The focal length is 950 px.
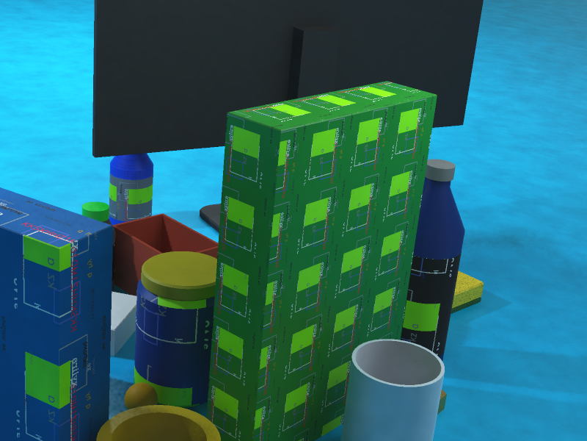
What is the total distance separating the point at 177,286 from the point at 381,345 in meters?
0.187

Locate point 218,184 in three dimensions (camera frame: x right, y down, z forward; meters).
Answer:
(-0.116, -0.055, 1.457)

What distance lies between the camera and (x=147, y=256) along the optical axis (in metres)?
1.045

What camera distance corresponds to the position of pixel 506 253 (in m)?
1.305

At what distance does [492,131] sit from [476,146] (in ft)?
0.415

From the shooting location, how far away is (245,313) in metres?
0.749

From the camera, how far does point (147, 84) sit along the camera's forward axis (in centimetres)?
113.4

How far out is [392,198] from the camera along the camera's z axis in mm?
825

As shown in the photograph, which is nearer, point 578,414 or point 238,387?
point 238,387

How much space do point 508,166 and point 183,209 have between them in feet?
2.097

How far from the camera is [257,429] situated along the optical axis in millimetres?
778

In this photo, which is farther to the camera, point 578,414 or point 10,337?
point 578,414

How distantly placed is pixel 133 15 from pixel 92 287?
475 millimetres

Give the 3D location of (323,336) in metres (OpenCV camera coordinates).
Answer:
(0.026, 0.099, 0.810)

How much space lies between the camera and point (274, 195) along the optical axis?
0.699m

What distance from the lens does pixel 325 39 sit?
121.0 centimetres

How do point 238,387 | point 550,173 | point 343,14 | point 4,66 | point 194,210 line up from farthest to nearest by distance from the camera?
point 4,66
point 550,173
point 194,210
point 343,14
point 238,387
